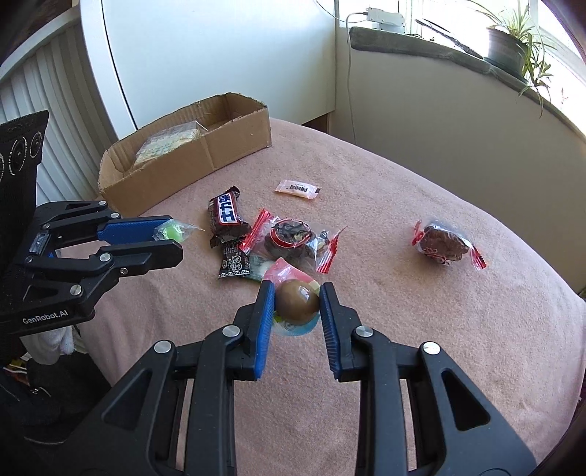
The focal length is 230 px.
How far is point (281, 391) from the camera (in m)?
0.128
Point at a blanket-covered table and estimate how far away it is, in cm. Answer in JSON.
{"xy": [439, 329], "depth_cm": 14.4}
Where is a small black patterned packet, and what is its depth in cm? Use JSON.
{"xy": [234, 264], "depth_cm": 18.9}
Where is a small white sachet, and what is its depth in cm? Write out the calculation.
Location: (297, 188)
Opposite edges: (278, 184), (318, 193)
Apparent span = sqrt((318 - 278)**2 + (193 - 184)**2) = 41 px
True span ~ 4.8 cm
Distance from the camera = focal length * true span / apparent span = 230 * 4.8 / 41 = 26.9 cm
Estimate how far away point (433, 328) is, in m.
0.146
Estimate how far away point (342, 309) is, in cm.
9.4
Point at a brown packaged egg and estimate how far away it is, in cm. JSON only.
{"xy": [296, 301], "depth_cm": 11.5}
